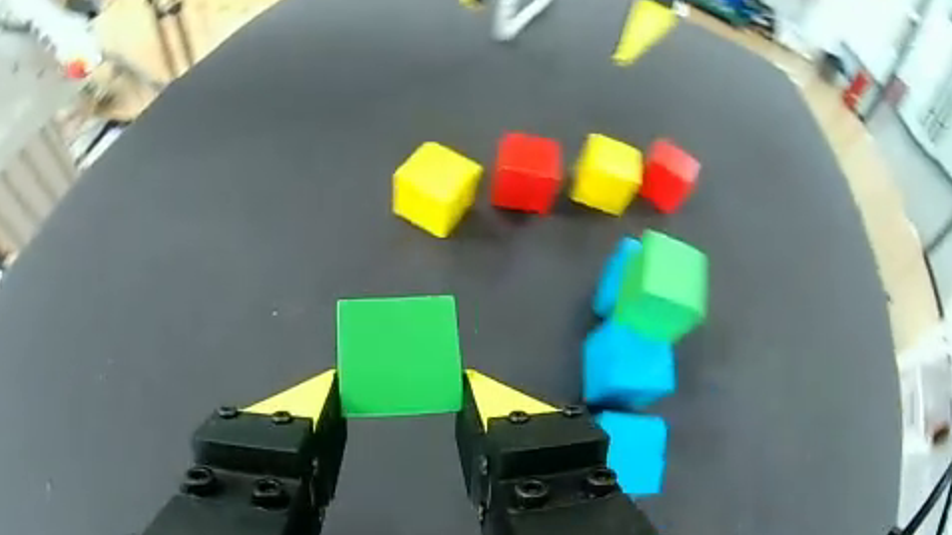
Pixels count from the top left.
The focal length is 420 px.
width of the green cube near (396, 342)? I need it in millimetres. roughly 28 mm
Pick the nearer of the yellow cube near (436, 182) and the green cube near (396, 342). the green cube
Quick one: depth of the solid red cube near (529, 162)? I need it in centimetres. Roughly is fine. roughly 21 cm
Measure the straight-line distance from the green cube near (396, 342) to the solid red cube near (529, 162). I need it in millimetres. roughly 145 mm
